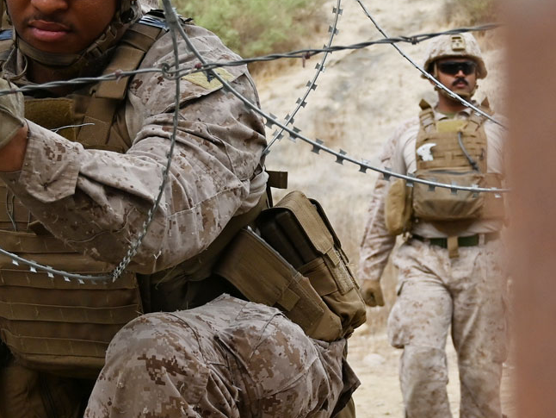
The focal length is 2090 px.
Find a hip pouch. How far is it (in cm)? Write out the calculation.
Location: (296, 268)
Endpoints: (254, 223), (355, 327)
Apparent size = √((355 - 254)² + (327 - 223)²) = 145 px
True size ≈ 20.2 cm
Distance = focal length × true size / apparent size = 2090 × 20.2 / 145 = 291.2 cm
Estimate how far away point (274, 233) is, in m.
2.913
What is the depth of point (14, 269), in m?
2.762
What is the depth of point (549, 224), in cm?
137.0
